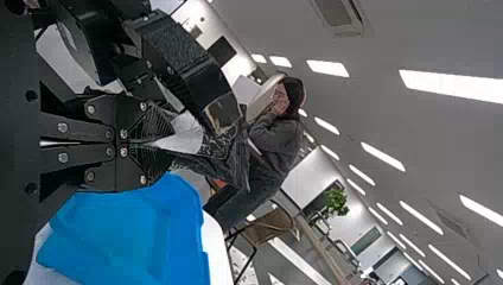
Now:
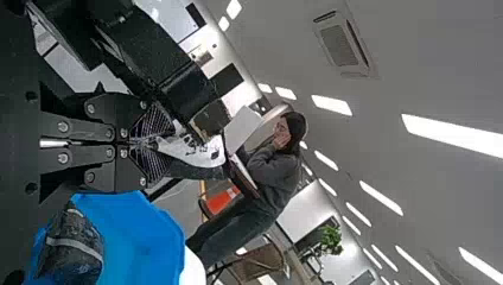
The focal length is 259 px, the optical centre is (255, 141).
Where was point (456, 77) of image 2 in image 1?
[453, 25]
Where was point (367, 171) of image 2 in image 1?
[367, 132]
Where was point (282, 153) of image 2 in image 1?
[283, 119]
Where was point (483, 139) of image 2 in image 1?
[481, 86]
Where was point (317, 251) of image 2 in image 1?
[324, 214]
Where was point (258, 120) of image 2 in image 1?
[255, 88]
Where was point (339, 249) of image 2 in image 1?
[346, 210]
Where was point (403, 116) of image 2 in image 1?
[401, 72]
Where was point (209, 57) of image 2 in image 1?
[198, 32]
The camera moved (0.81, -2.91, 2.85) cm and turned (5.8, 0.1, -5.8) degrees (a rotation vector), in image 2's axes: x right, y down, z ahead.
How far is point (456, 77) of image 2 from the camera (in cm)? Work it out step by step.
In image 1: (453, 25)
Lens distortion: small
Corrected for the turn = (453, 25) rotated by (-5.8, -0.1, 5.8) degrees = (454, 75)
Disparity in x = 454 - 456 = -2 px, too small to triangulate
Depth by eye ~ 211.2 cm
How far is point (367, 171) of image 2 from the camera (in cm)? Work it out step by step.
In image 1: (367, 132)
Lens distortion: small
Corrected for the turn = (367, 132) rotated by (-5.8, -0.1, 5.8) degrees = (366, 170)
Disparity in x = 366 - 367 = -1 px, too small to triangulate
Depth by eye ~ 471.3 cm
